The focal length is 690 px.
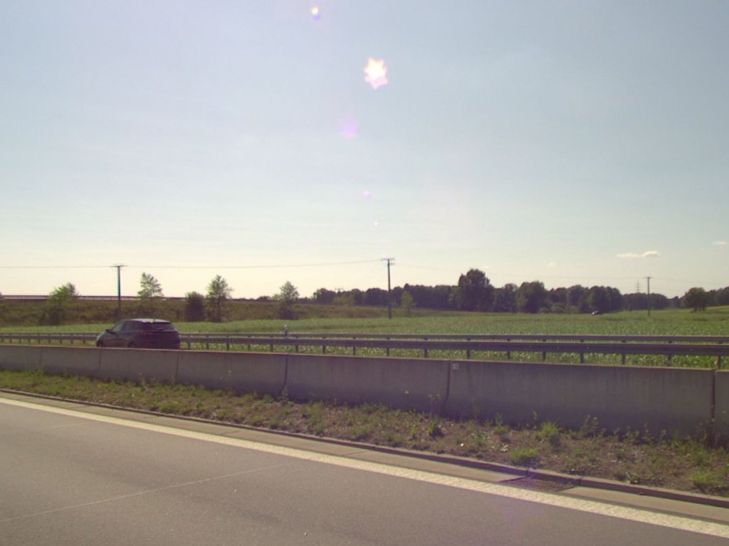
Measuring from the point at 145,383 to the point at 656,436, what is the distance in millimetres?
10241

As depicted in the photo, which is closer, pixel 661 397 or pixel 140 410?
pixel 661 397

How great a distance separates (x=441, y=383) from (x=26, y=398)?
10679mm

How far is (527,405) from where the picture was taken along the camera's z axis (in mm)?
8480

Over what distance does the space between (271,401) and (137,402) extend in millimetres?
3014

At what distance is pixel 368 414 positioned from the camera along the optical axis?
32.3 feet

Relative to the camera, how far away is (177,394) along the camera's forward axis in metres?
13.3

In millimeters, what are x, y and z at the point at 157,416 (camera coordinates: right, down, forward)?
(-3493, 2362, 11826)

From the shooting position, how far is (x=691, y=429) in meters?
7.05

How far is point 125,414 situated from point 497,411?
7.12 meters

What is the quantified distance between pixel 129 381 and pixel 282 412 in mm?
6119

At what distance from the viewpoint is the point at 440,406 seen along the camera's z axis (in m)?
9.33

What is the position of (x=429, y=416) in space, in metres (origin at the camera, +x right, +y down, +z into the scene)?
(0.89, 1.88, 9.24)

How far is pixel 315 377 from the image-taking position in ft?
37.2

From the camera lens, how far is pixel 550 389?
8301 millimetres

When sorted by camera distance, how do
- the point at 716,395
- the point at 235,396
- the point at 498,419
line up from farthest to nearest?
the point at 235,396 > the point at 498,419 > the point at 716,395

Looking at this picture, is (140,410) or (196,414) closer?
(196,414)

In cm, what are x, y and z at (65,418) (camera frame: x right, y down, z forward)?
(-501, 238, 1179)

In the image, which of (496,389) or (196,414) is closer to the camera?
(496,389)

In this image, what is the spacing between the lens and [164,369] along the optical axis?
1462cm

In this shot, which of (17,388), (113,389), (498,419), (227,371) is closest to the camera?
(498,419)

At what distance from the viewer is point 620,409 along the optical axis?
7712 millimetres

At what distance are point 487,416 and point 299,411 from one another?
10.5ft
